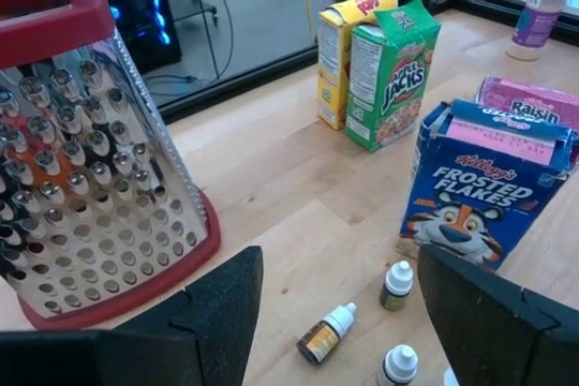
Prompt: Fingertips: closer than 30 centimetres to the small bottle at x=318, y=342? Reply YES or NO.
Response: YES

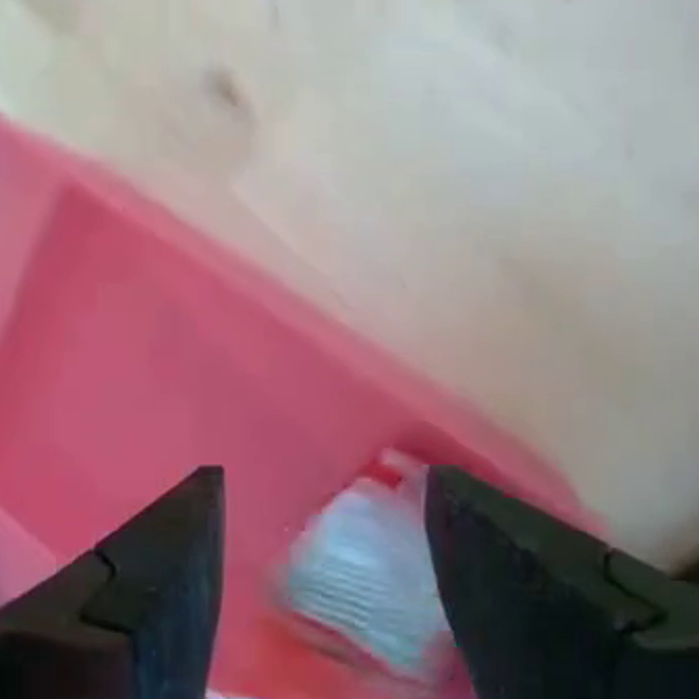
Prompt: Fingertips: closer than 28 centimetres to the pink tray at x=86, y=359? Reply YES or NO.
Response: YES

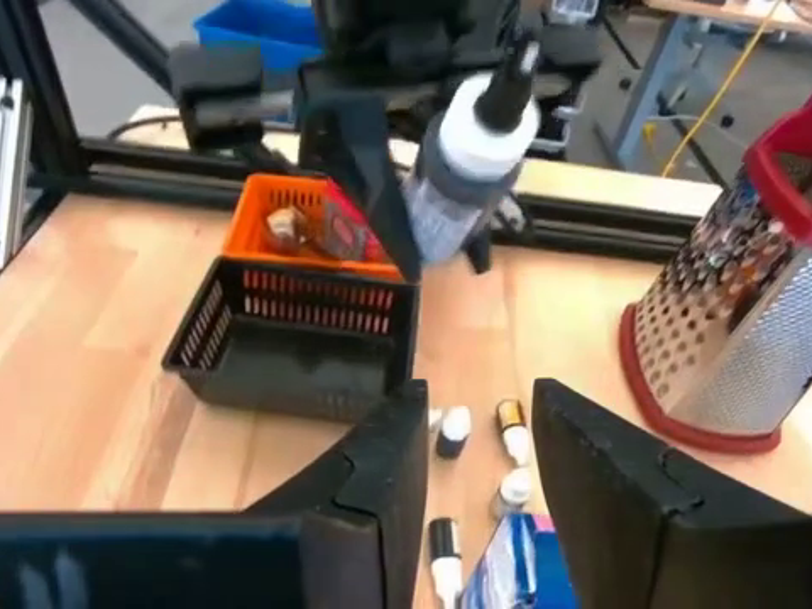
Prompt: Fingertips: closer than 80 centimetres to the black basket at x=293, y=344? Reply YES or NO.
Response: YES

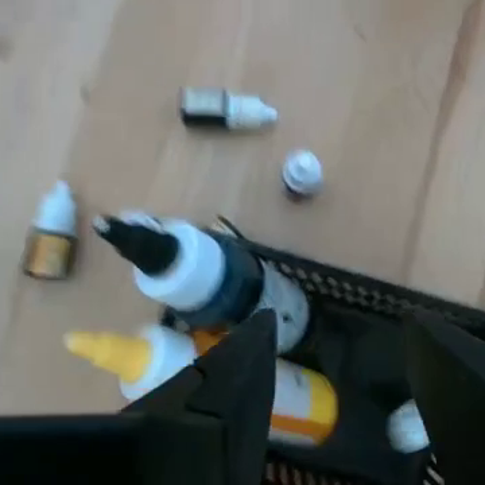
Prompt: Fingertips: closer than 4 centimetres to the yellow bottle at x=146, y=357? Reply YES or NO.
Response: NO

